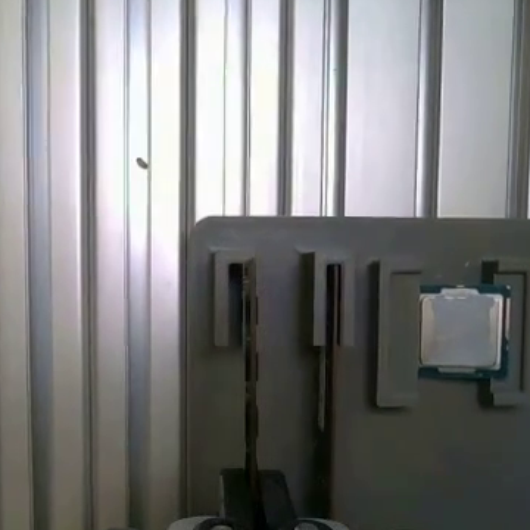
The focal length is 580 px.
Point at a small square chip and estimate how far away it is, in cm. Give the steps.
Location: (464, 318)
Edges: (465, 286), (465, 379)
Span in pixels = 379 - 286 = 93 px
Real span ≈ 3.7 cm
Depth = focal length × real span / span in pixels = 580 × 3.7 / 93 = 23.1 cm
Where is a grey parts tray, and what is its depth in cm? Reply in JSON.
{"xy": [467, 463], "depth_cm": 24.1}
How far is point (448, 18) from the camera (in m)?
0.234
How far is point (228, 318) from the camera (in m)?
0.223
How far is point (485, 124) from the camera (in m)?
0.238
